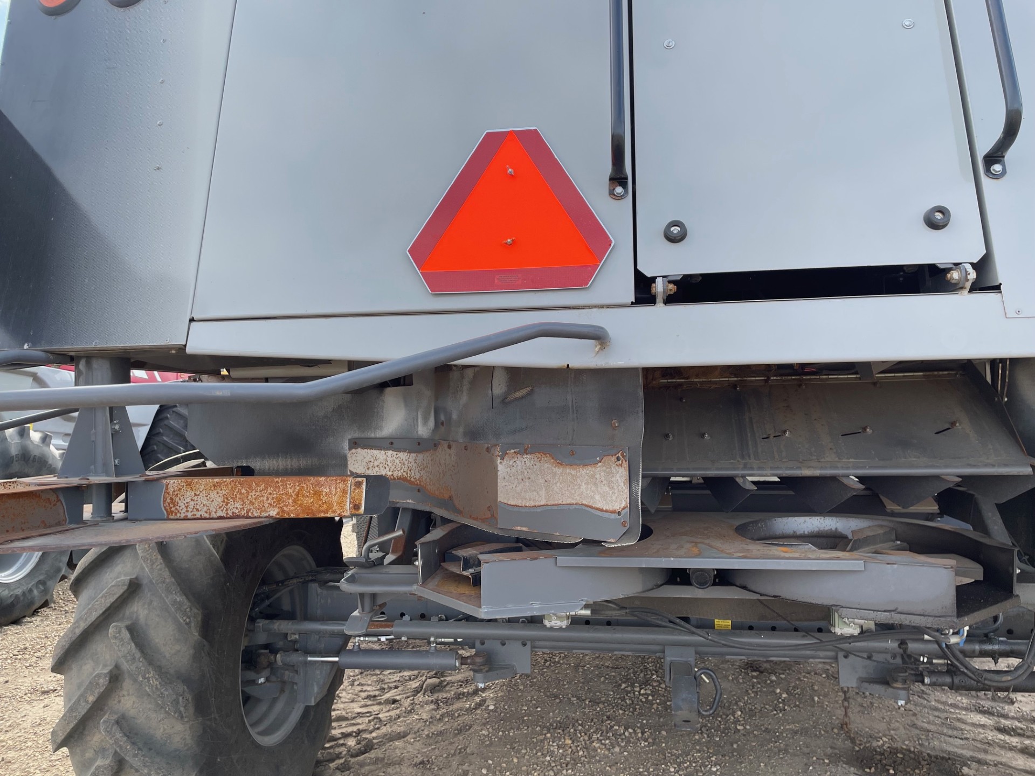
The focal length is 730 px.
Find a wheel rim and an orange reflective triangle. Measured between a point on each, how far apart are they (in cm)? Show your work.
Wheel rim: at (284, 704), depth ~ 232.3 cm
Orange reflective triangle: at (509, 221), depth ~ 148.9 cm
Offset in the image plane ~ 152.0 cm
Depth offset = 232.3 - 148.9 = 83.4 cm
Total distance = sqrt(offset in the image plane**2 + depth offset**2) = sqrt(152.0**2 + 83.4**2) = 173.4 cm
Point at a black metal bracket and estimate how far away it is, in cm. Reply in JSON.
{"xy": [688, 688], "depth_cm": 198.6}
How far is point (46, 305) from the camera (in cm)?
164.9
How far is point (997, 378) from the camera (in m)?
1.752
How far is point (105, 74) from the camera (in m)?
1.659
